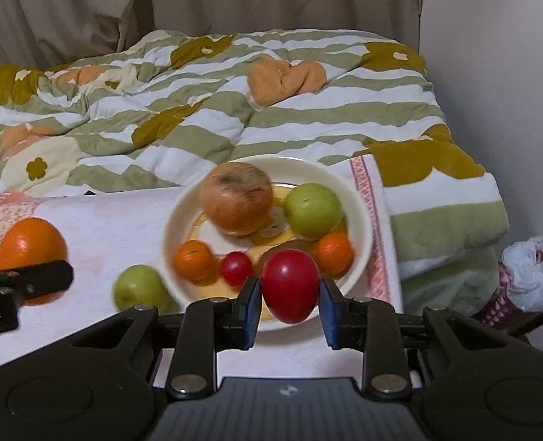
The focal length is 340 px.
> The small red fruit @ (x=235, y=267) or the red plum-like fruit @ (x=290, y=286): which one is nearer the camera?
The red plum-like fruit is in front.
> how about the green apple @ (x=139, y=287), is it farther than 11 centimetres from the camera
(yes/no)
Yes.
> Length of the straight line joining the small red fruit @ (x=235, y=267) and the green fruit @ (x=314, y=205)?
About 8.9 centimetres apart.
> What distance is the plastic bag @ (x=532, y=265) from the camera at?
That's 54.1 centimetres.
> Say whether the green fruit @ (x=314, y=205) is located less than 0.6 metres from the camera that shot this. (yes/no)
Yes.
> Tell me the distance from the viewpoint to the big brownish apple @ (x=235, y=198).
30.1 centimetres, roughly.
